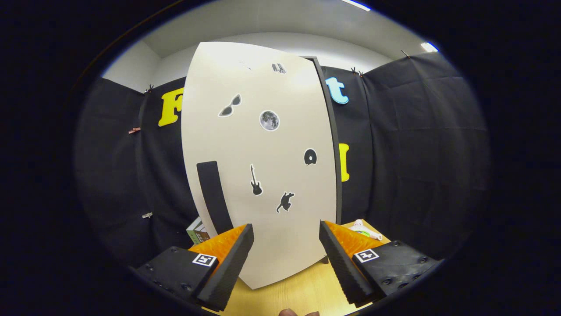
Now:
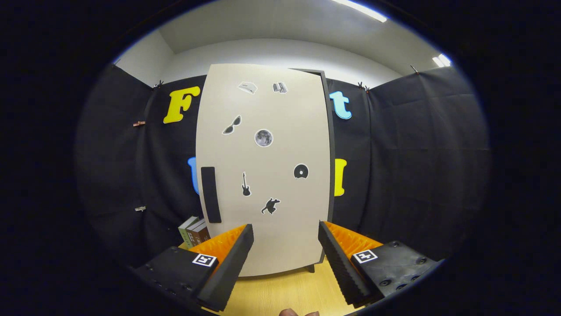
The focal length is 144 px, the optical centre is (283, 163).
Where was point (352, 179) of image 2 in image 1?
[356, 163]
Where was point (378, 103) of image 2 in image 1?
[373, 87]
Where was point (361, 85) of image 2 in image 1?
[355, 70]
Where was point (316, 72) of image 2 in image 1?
[309, 57]
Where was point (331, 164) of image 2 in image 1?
[334, 149]
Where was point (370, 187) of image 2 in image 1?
[374, 171]
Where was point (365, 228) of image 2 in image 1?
[373, 214]
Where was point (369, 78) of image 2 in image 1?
[361, 64]
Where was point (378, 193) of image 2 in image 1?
[383, 177]
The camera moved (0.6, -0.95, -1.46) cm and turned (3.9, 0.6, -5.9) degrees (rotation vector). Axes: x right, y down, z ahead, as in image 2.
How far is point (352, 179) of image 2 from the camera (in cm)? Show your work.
Match in image 1: (356, 163)
Lens distortion: too large to triangulate
Depth by eye ≈ 103.3 cm
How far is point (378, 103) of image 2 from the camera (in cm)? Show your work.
Match in image 1: (373, 87)
Lens distortion: too large to triangulate
Depth by eye ≈ 93.2 cm
